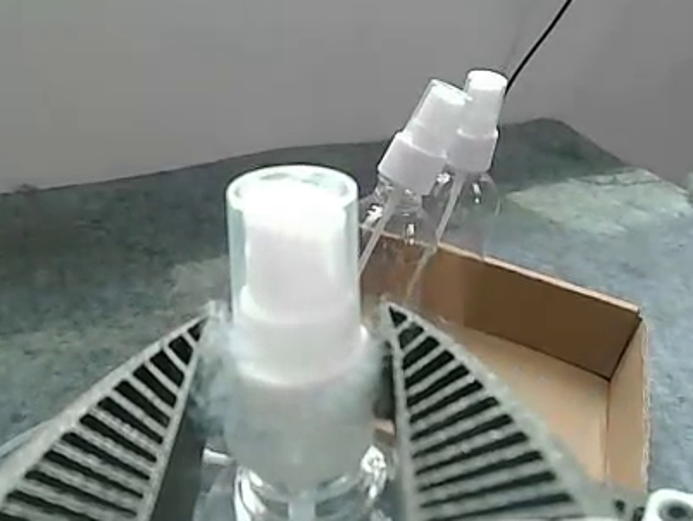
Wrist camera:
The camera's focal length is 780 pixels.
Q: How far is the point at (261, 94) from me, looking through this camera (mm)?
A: Roughly 548 mm from the viewpoint.
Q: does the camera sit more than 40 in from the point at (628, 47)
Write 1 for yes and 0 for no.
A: 0
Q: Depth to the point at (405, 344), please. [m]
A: Somewhere near 0.123 m.
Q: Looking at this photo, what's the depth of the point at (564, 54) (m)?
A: It's about 0.729 m away.
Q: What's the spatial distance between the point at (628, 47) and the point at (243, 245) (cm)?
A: Close to 76.0 cm.
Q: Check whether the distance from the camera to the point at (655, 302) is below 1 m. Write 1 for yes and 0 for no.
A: 1
